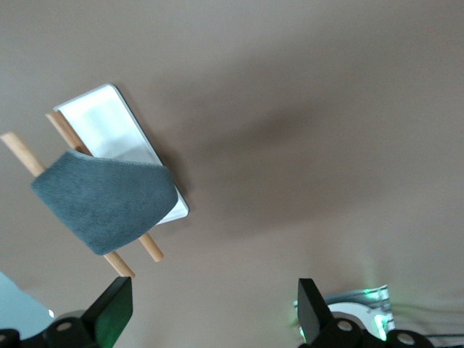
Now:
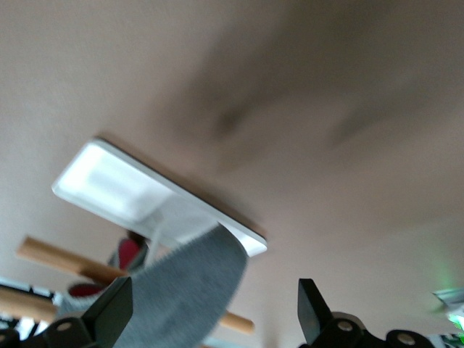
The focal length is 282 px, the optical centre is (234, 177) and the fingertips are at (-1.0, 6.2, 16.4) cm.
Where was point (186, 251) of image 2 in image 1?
[145, 168]
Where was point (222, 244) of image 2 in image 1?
[167, 177]
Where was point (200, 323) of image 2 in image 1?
[132, 226]
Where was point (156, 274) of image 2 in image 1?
[123, 170]
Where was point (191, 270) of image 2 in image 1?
[143, 182]
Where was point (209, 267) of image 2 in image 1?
[154, 187]
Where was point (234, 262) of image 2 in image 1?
[169, 195]
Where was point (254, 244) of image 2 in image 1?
[179, 208]
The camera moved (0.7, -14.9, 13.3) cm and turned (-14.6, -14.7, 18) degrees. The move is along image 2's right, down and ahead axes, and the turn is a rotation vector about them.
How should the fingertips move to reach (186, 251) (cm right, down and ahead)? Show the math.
In image 1: (145, 168)
Lens distortion: small
With the camera's turn undone = (145, 168) rotated by (14.6, 14.7, -18) degrees = (208, 114)
Parallax in y = 114 - 251 = -137 px
Pixels from centre = 114 - 177 = -63 px
Depth = (focal length * move down - pixels from centre * move ahead) / parallax = (282 * (-14.9) - (-63) * 13.3) / (-137) = (-4201.8 - (-837.9)) / (-137) = -3363.9 / (-137) = 24.6 cm
Right of the camera = (x - centre x) * depth / focal length = (186 - 234) * 24.6 / 282 = -4.2 cm
Down from the camera = (y - centre y) * depth / focal length = (251 - 177) * 24.6 / 282 = 6.5 cm
Offset = (right, down, depth) - fingertips = (-4.2, 6.5, 24.6) - (-1.0, 6.2, 16.4) = (-3.2, 0.3, 8.2) cm
Between the fingers? no
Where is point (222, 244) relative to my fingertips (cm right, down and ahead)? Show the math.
In image 1: (167, 177)
Lens distortion: small
With the camera's turn undone = (167, 177) rotated by (14.6, 14.7, -18) degrees = (231, 115)
Parallax in y = 115 - 244 = -129 px
Pixels from centre = 115 - 177 = -62 px
Depth = (focal length * move down - pixels from centre * move ahead) / parallax = (282 * (-14.9) - (-62) * 13.3) / (-129) = (-4201.8 - (-824.6)) / (-129) = -3377.2 / (-129) = 26.2 cm
Right of the camera = (x - centre x) * depth / focal length = (222 - 234) * 26.2 / 282 = -1.1 cm
Down from the camera = (y - centre y) * depth / focal length = (244 - 177) * 26.2 / 282 = 6.2 cm
Offset = (right, down, depth) - fingertips = (-1.1, 6.2, 26.2) - (-1.0, 6.2, 16.4) = (-0.1, 0.0, 9.8) cm
Between the fingers? no
